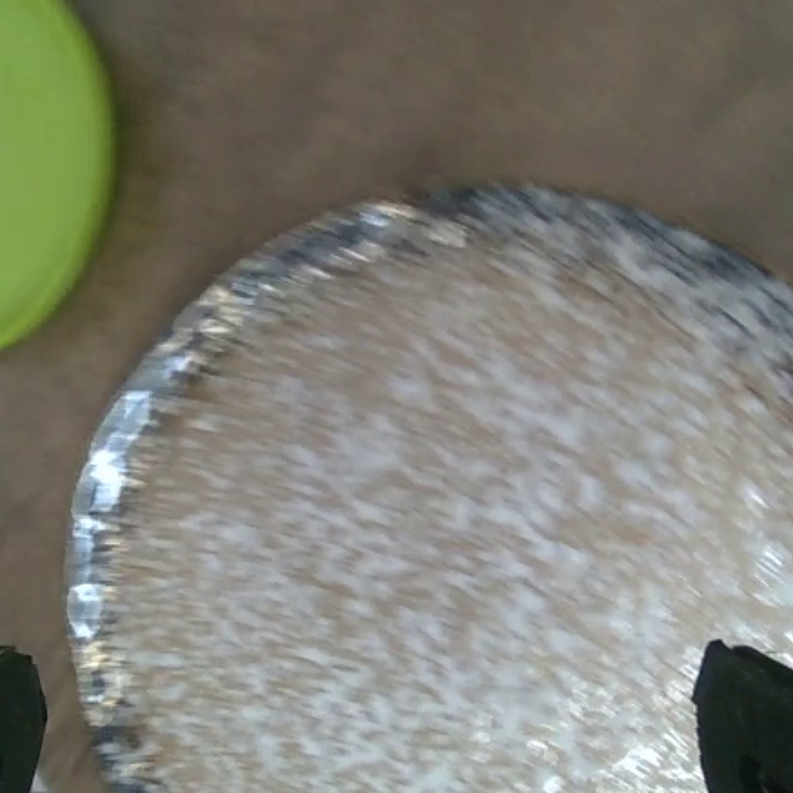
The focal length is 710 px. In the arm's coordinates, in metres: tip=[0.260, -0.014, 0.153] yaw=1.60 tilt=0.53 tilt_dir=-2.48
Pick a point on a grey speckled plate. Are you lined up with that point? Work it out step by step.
Grey speckled plate: pixel (429, 503)
Going straight down, the gripper lands at: (506, 540)
Error right in the image ~ -0.025 m
Error up in the image ~ 0.010 m
Image right, in the arm's axes = (cos(yaw), sin(yaw)) = (cos(1.60), sin(1.60)) = (-0.029, 1.000)
Image up, in the arm's axes = (-sin(yaw), cos(yaw)) = (-1.000, -0.029)
Move = error right * image right + error up * image up = -0.025 * (-0.029, 1.000) + 0.010 * (-1.000, -0.029) = (-0.009, -0.025) m
Target = tip + move = (0.260, -0.014) + (-0.009, -0.025) = (0.251, -0.039) m
Distance to move = sqrt((-0.009)**2 + (-0.025)**2) = 0.027 m
Lined up (within 0.02 m)? 0.027 >= 0.02, so no
